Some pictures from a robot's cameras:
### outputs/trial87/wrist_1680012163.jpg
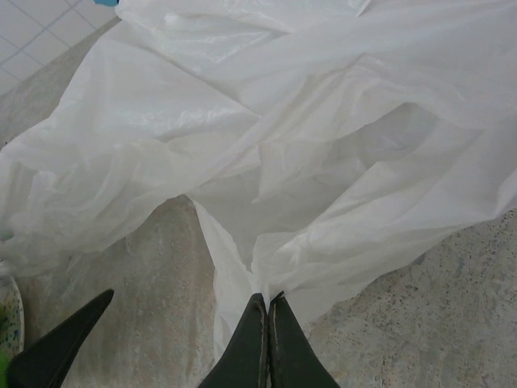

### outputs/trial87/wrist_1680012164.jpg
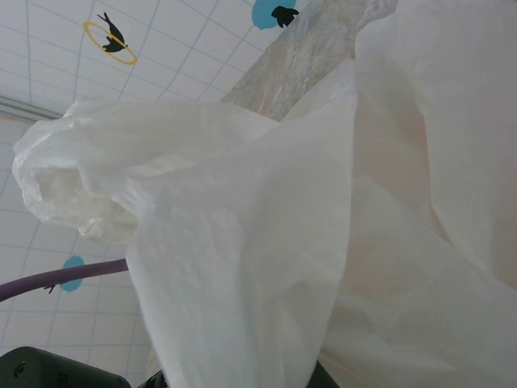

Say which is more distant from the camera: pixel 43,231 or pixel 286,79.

pixel 43,231

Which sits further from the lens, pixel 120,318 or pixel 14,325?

pixel 120,318

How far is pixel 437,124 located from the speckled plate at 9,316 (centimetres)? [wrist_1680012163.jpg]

about 40.2 centimeters

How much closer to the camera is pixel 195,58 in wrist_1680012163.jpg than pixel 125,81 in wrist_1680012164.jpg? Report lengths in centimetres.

44.9 centimeters

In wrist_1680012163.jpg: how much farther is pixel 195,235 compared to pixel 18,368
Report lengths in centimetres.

about 8.9 centimeters

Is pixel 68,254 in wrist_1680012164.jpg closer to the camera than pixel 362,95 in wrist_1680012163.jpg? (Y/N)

N

